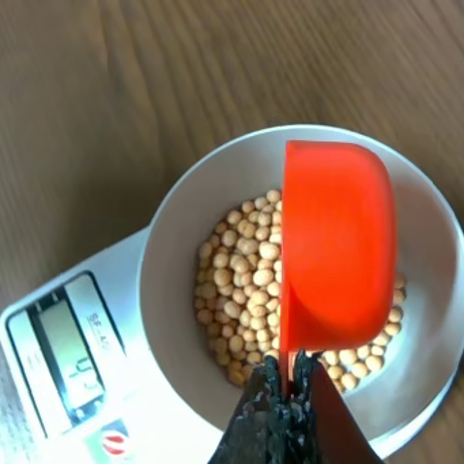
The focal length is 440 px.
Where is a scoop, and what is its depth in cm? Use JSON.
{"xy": [339, 208], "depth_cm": 9.7}
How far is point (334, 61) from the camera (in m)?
0.274
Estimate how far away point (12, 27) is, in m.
0.296
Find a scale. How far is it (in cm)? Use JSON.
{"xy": [121, 436], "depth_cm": 20.9}
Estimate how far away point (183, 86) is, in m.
0.277
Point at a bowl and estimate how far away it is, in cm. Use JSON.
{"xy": [393, 402], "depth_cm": 15.7}
